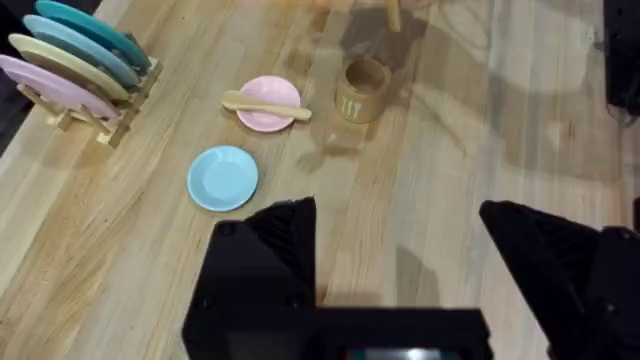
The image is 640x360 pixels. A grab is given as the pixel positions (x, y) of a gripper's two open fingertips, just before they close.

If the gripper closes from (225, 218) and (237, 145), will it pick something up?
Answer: Yes

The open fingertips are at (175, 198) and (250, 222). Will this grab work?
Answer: No

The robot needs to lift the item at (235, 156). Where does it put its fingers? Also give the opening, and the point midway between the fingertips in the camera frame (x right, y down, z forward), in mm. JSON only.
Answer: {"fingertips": [[188, 199], [259, 160]], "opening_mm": 90, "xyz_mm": [-106, -4, 417]}

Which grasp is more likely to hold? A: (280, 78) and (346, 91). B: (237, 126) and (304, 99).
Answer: B

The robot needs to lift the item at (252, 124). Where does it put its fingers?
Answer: [[238, 125], [301, 92]]

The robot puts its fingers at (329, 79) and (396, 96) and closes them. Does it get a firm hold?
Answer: Yes

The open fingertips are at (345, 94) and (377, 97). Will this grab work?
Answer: No

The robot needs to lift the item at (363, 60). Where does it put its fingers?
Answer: [[329, 85], [394, 99]]

